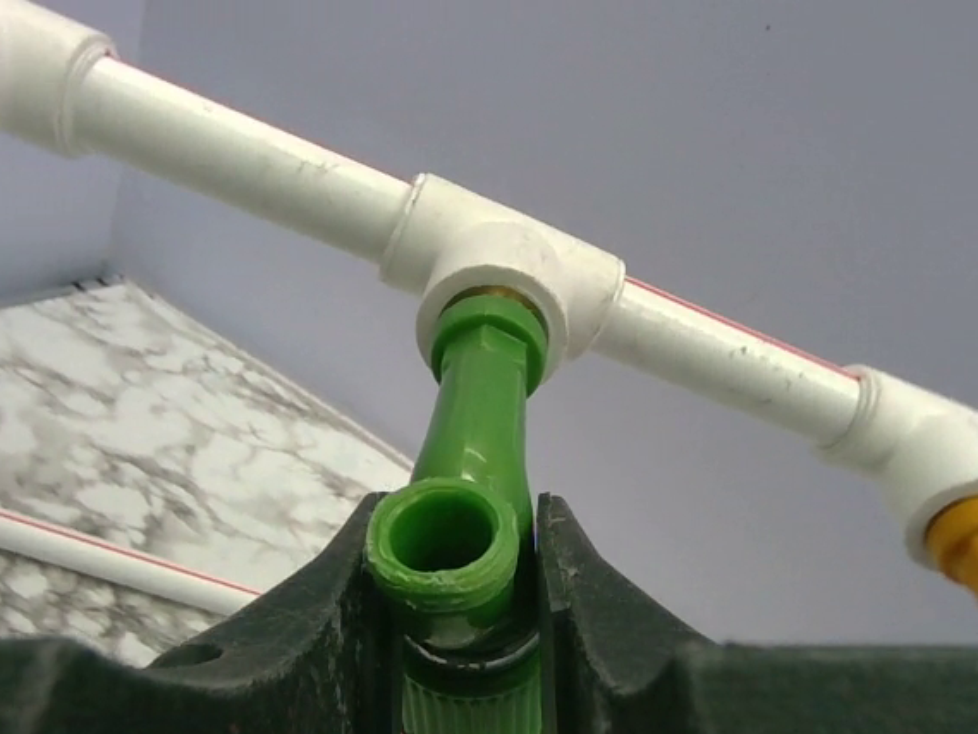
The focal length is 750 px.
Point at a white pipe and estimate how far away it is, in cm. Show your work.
Location: (145, 121)
Endpoints: (75, 95), (394, 228)
Span in the image = sqrt((394 - 75)^2 + (228 - 95)^2) = 346 px
Real span ≈ 8.4 cm
Distance = focal length * real span / span in the image = 750 * 8.4 / 346 = 18.2 cm
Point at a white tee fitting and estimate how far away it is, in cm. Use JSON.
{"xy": [934, 447], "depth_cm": 21.6}
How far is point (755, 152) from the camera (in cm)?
56.0
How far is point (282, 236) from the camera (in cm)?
76.4
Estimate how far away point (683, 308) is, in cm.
21.6
